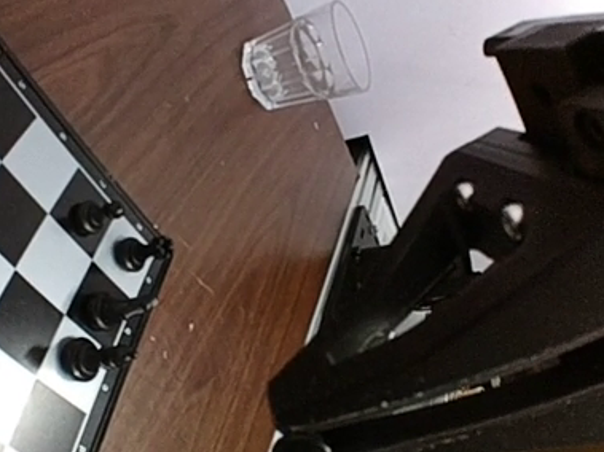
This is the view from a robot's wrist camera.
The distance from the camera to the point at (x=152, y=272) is 10.8 in.
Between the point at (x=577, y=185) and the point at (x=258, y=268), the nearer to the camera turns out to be the point at (x=577, y=185).
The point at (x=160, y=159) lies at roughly 12.7 in from the camera.
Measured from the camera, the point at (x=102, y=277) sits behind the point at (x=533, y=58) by 5.4 in.
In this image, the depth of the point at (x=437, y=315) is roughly 3.8 in.
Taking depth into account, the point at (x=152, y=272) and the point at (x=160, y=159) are 3.2 in apart.
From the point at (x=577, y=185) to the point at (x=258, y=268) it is 13.2 in.
